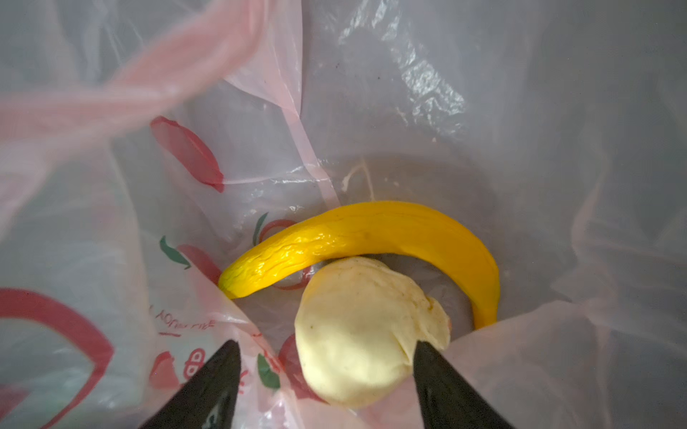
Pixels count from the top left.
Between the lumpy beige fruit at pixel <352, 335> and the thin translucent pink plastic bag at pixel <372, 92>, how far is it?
5.2 in
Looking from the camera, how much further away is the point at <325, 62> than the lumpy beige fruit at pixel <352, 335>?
1.4 in
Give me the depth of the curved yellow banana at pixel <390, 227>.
5.3 in
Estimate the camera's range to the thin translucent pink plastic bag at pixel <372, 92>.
6.0 in
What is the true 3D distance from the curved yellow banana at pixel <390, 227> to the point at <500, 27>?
5.0 in
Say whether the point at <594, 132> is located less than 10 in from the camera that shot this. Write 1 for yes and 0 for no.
1
